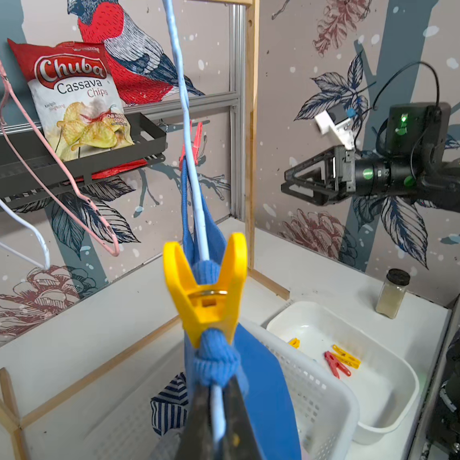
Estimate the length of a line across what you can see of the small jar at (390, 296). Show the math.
Real size: about 10.9 cm
Edge pixels: (384, 315), (401, 269)
Size in pixels = sqrt((401 - 384)^2 + (315 - 269)^2) = 49 px
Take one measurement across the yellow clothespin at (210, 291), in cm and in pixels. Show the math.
Real size: about 2.3 cm
Edge pixels: (171, 296), (242, 287)
Size in pixels = sqrt((242 - 171)^2 + (296 - 287)^2) = 72 px
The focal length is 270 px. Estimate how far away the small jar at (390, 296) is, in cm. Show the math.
Distance = focal length * real size / size in pixels = 270 * 10.9 / 49 = 60.1 cm
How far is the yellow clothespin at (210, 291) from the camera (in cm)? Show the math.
Distance = focal length * real size / size in pixels = 270 * 2.3 / 72 = 8.6 cm
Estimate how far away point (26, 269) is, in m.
0.665
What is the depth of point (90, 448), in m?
0.356
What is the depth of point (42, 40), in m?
0.546
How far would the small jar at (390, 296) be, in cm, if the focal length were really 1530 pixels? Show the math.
Distance = focal length * real size / size in pixels = 1530 * 10.9 / 49 = 340.3 cm
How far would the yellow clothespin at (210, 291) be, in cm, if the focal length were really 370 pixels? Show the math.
Distance = focal length * real size / size in pixels = 370 * 2.3 / 72 = 11.8 cm
